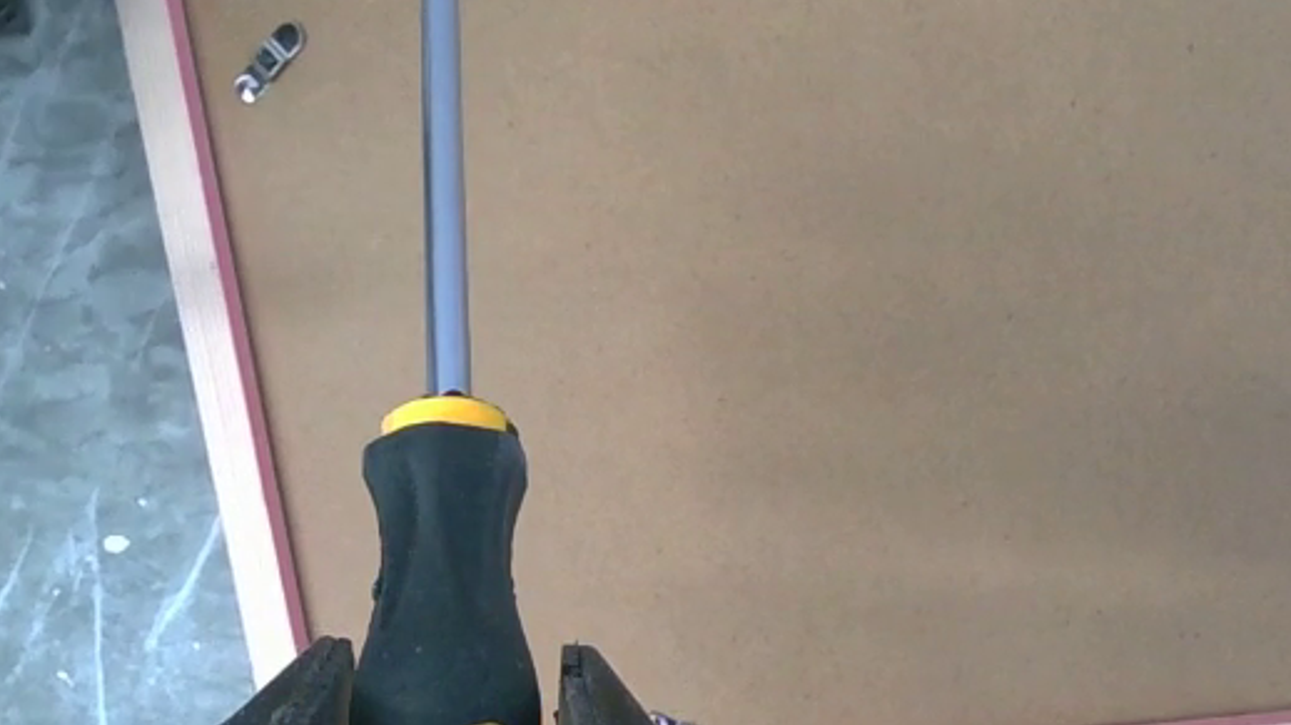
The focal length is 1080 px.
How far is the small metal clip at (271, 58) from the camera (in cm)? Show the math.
Actual size ≈ 2.4 cm
Opposite edges: (237, 96), (301, 26)
Size in the image = √((301 − 237)² + (96 − 26)²) = 95 px
Distance = focal length × actual size / size in the image = 1080 × 2.4 / 95 = 27.3 cm
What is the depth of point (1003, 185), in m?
0.243
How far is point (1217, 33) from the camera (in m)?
0.230
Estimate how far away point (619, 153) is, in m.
0.261
